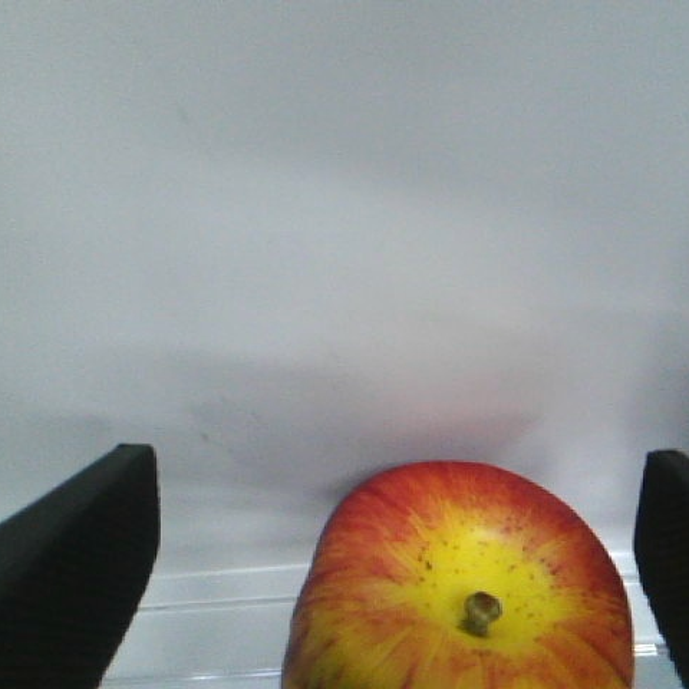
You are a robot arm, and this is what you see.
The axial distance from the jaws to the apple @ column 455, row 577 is 1.8 centimeters.
